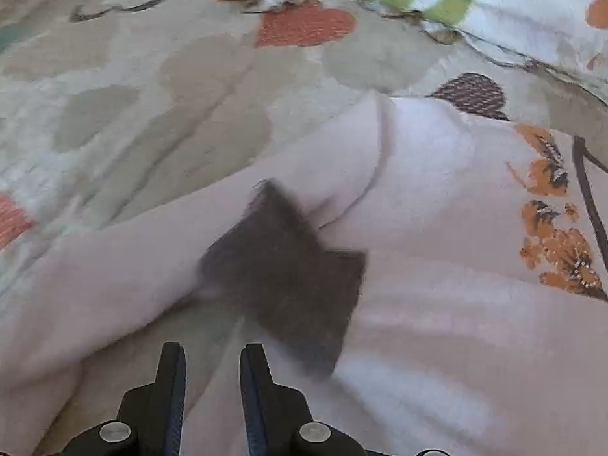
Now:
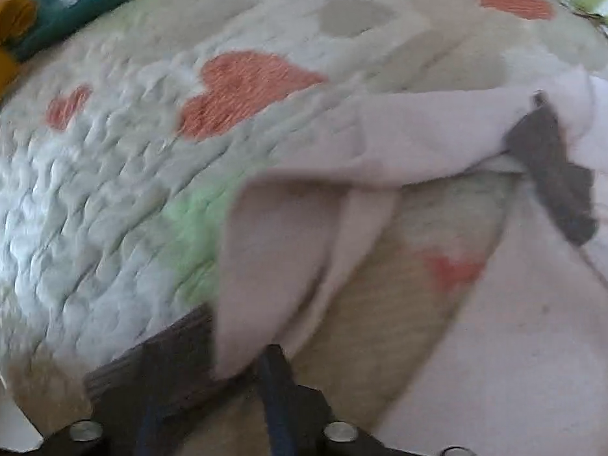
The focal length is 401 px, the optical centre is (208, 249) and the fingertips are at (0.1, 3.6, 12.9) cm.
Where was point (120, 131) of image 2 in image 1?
out of view
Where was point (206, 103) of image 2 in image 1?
out of view
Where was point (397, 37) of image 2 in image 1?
[127, 133]
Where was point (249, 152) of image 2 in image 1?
out of view
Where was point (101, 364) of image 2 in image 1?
out of view
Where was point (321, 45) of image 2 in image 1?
[47, 168]
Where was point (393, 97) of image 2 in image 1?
[88, 238]
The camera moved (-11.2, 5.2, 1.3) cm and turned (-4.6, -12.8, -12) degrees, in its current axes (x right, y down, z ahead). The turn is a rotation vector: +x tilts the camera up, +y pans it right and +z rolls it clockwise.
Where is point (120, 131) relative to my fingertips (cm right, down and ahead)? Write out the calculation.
Match in image 1: out of view, so can't triangulate
Estimated depth ≈ 23.1 cm
Right of the camera ≈ -5.4 cm
Down from the camera ≈ -7.2 cm
Offset = (right, down, depth) - fingertips = (-5.4, -7.2, 23.1) - (0.1, 3.6, 12.9) = (-5.5, -10.8, 10.2) cm
If I closed now, would that point be between the fingertips? no
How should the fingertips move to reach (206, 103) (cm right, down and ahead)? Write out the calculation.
Match in image 1: out of view, so can't triangulate
Estimated depth ≈ 22.8 cm
Right of the camera ≈ -0.1 cm
Down from the camera ≈ -8.7 cm
Offset = (right, down, depth) - fingertips = (-0.1, -8.7, 22.8) - (0.1, 3.6, 12.9) = (-0.2, -12.3, 9.9) cm
If I closed now, would that point be between the fingertips? no
